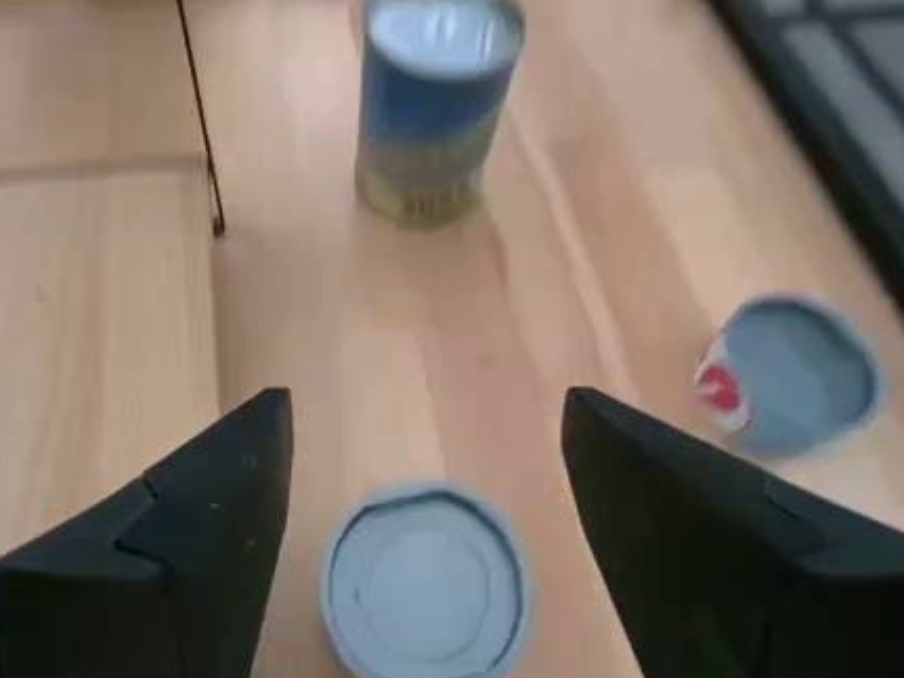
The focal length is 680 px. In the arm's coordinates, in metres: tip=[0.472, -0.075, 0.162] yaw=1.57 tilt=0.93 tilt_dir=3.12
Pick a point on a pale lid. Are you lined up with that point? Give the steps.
Pale lid: pixel (428, 584)
Where the gripper would land if lowered straight down: (393, 581)
Gap right in the image ≈ 0.011 m
Gap up in the image ≈ 0.000 m
Image right, in the arm's axes = (cos(yaw), sin(yaw)) = (cos(1.57), sin(1.57)) = (0.001, 1.000)
Image up, in the arm's axes = (-sin(yaw), cos(yaw)) = (-1.000, 0.001)
Move = gap right · image right + gap up · image up = 0.011 · (0.001, 1.000) + 0.000 · (-1.000, 0.001) = (0.000, 0.011) m
Goal = tip + move = (0.472, -0.075) + (0.000, 0.011) = (0.472, -0.064) m
Length of the move = √(0.000² + 0.011²) = 0.011 m
Lined up (within 0.02 m)? 0.011 < 0.02, so yes
